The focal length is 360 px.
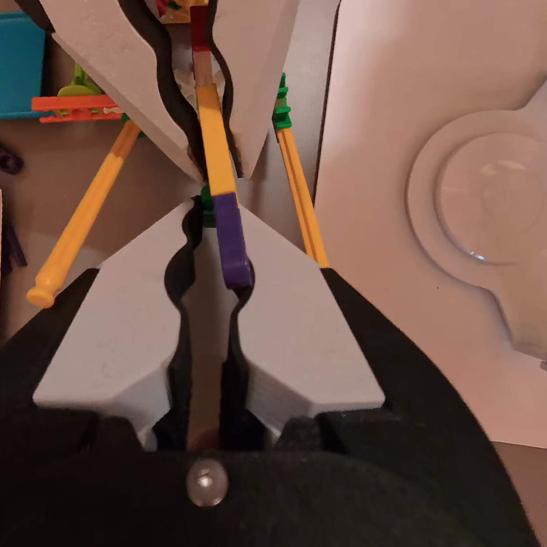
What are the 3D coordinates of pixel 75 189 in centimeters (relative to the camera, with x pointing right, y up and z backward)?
(-9.8, 4.1, -16.0)

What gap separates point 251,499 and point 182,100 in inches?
3.90

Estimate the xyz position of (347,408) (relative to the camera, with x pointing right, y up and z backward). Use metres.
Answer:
(0.012, -0.023, -0.069)

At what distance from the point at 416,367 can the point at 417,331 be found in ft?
0.40

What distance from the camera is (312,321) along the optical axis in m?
0.08

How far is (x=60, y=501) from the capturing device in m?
0.05

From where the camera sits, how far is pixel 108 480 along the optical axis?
0.163 feet

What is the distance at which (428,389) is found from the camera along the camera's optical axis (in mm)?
75

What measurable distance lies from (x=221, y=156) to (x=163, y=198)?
3.24 inches

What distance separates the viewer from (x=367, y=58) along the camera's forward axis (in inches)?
7.03

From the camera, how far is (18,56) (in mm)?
135

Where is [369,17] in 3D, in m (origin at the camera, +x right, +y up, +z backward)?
(0.046, 0.129, -0.177)

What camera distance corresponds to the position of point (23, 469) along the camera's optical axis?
0.170 feet

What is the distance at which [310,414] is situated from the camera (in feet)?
0.22

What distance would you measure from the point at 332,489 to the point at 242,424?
136mm

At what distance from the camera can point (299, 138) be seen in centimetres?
17.8
